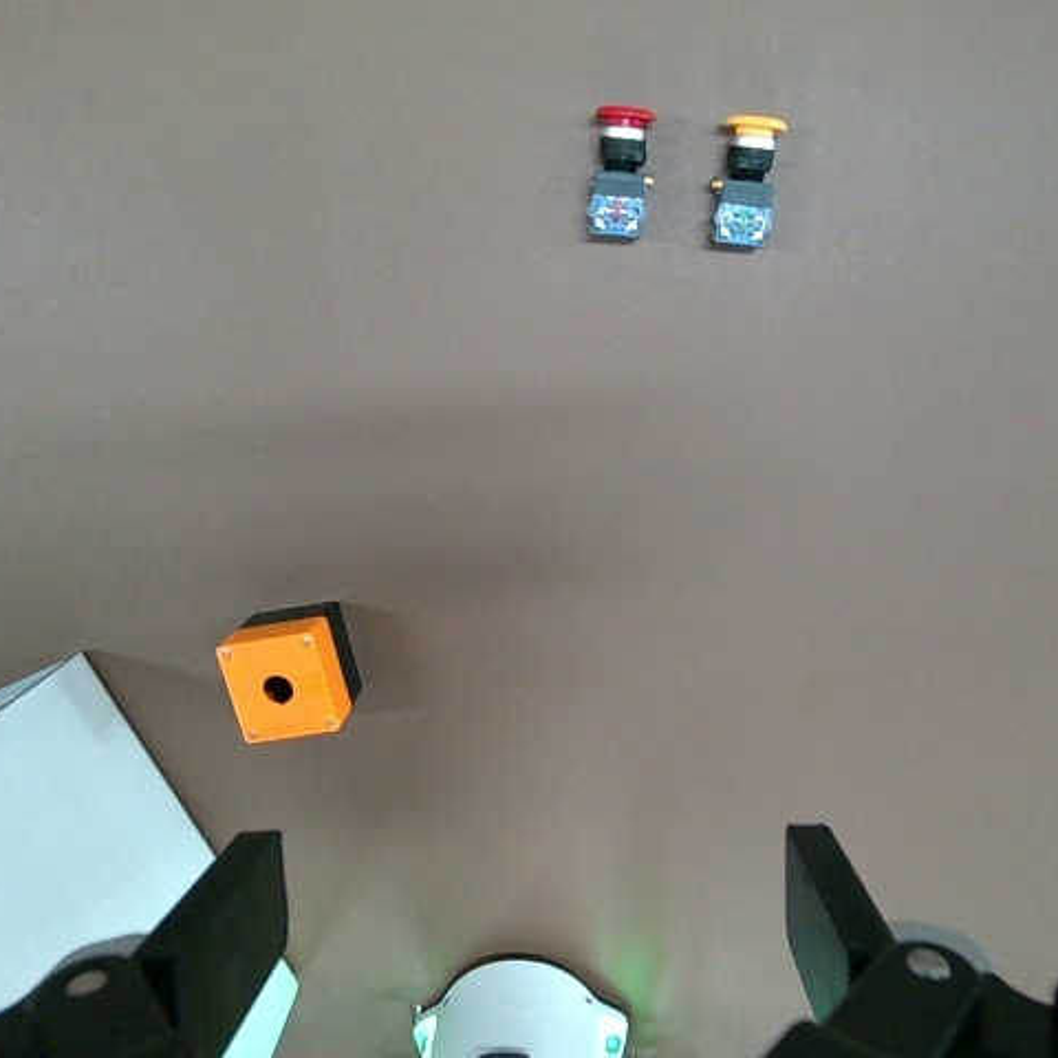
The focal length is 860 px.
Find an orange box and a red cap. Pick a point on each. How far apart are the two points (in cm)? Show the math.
Orange box: at (289, 666), depth ≈ 59.6 cm
Red cap: at (613, 115), depth ≈ 52.5 cm
Offset in the image plane ≈ 41.8 cm
Depth offset = 59.6 − 52.5 = 7.1 cm
Total distance = √(offset in the image plane² + depth offset²) = √(41.8² + 7.1²) = 42.4 cm
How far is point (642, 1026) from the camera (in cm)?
76.3
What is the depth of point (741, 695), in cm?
66.5
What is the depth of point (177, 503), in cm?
63.1
